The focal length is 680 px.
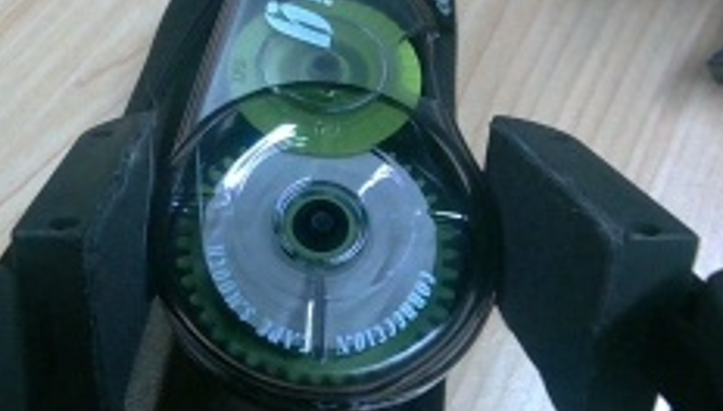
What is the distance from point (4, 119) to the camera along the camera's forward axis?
203mm

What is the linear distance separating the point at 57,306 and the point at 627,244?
0.195 feet

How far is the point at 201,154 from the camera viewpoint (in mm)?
88

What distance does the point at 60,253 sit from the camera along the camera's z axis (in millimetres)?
65

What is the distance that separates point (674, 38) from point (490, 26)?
0.202 ft

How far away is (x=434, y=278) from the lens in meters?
0.09

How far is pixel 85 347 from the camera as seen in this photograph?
0.227ft

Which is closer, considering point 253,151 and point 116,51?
point 253,151

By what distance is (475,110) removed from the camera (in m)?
0.22

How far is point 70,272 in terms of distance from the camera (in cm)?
6.6

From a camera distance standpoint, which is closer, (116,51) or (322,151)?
(322,151)

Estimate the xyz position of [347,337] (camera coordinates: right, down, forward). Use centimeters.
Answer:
(-0.2, 1.6, 8.6)

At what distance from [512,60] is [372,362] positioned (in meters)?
0.17

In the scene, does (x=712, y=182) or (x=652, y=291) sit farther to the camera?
(x=712, y=182)

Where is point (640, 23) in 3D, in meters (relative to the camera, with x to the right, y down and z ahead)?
(0.095, -0.064, 0.245)

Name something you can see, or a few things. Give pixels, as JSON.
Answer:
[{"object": "clear correction tape dispenser", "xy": [322, 225]}]

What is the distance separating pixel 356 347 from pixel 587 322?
27 mm

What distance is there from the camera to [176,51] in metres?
0.15
